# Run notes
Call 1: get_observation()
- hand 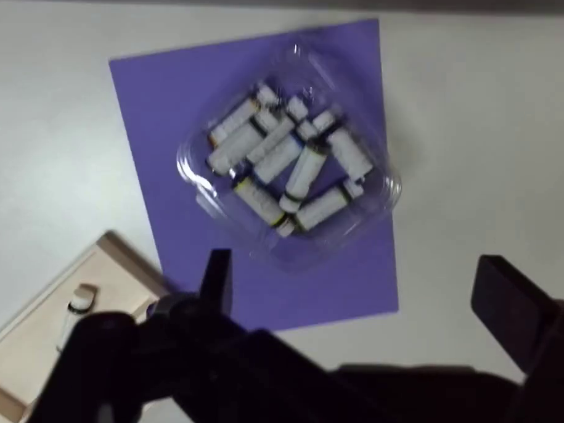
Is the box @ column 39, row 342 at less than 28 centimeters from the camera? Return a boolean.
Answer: False
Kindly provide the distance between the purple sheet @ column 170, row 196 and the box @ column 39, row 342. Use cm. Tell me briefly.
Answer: Roughly 23.9 centimeters.
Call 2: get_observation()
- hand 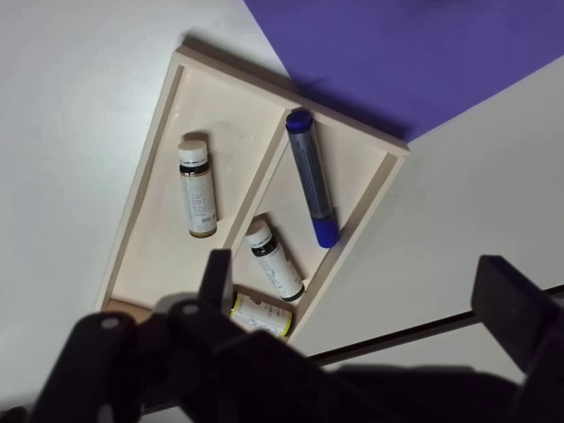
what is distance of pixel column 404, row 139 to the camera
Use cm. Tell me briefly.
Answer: 35.8 centimeters from the camera.
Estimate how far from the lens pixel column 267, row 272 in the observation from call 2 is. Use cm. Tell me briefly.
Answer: 39.3 centimeters or so.
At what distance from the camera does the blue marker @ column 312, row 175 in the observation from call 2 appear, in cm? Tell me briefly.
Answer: 33.1 centimeters from the camera.
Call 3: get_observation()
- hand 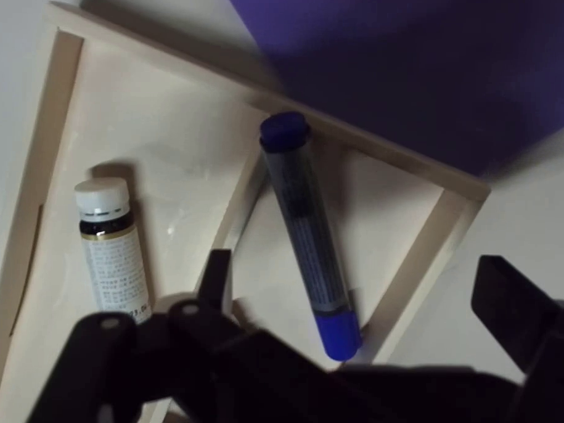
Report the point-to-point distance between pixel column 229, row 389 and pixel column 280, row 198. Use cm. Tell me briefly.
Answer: Roughly 8.9 centimeters.
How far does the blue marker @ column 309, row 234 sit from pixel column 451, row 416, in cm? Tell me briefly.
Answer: ~10.1 centimeters
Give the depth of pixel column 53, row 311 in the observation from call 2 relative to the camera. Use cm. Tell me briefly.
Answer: About 43.8 centimeters.
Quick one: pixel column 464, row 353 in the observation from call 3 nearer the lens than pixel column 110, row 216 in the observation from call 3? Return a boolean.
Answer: False
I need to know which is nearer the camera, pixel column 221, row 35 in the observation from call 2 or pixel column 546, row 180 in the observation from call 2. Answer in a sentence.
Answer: Pretty sure it's pixel column 221, row 35 in the observation from call 2.
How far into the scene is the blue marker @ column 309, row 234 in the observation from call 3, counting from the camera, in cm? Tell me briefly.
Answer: Around 17.9 centimeters.
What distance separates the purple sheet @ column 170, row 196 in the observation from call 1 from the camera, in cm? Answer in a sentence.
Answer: It's about 47.8 centimeters away.
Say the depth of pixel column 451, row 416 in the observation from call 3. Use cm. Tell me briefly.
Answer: Looks like 8.4 centimeters.
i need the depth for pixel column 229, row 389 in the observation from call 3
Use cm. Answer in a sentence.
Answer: It's roughly 9.4 centimeters from the lens.
